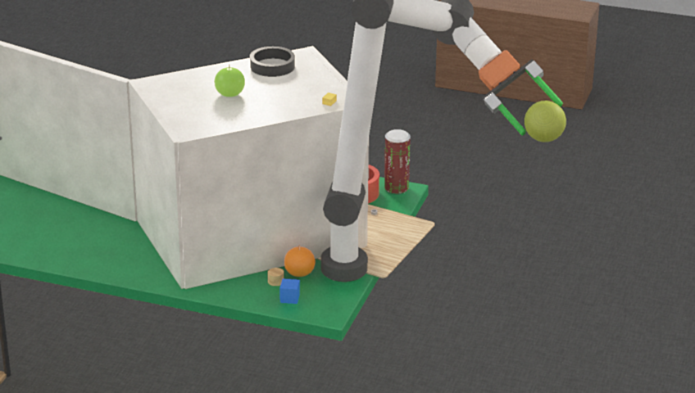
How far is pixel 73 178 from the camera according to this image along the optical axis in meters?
3.683

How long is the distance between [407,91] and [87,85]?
279.6 centimetres

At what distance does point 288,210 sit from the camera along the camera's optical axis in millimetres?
3438

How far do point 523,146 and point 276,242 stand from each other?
2542 millimetres

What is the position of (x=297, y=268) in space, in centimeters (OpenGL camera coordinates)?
(-9.9, -14.3, -343.8)

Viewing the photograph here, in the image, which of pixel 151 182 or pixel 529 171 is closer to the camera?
pixel 151 182

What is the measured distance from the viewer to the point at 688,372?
4776 millimetres

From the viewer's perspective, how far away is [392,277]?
16.990 feet

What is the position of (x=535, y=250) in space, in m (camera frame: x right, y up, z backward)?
(0.572, -0.163, -5.316)

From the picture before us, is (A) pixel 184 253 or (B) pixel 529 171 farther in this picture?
(B) pixel 529 171

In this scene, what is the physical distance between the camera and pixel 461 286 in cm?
514.2

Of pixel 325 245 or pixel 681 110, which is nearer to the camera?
pixel 325 245

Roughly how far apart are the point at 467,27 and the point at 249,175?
50.4cm

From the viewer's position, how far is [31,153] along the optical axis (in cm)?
371.9

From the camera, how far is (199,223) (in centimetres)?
336.6

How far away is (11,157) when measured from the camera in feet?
12.333

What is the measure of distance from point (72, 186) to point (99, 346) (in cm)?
125.7
